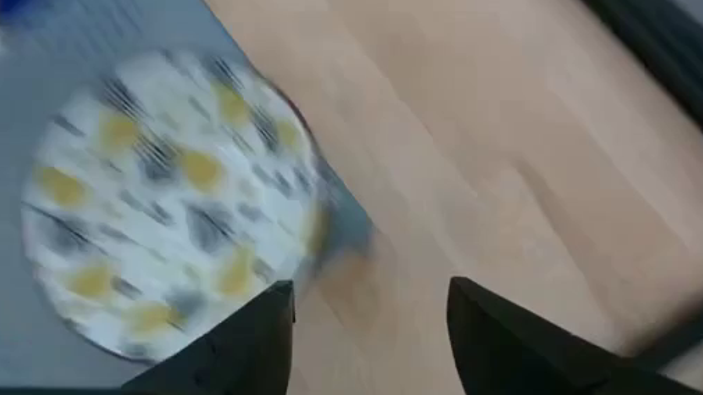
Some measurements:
### the depth at the bare table at pixel x=362, y=342? Use millimeters. No need to be exact.
About 332 mm

### the depth at pixel x=263, y=348? Use millimeters. No need to be exact.
About 71 mm

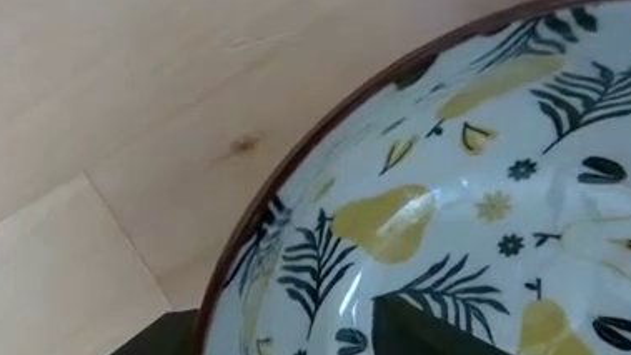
### the depth at the pear-and-leaf bowl at pixel x=496, y=250? Use millimeters. No need to be exact.
About 122 mm

### the depth at pixel x=144, y=20? Use millimeters. No need to be exact.
About 125 mm

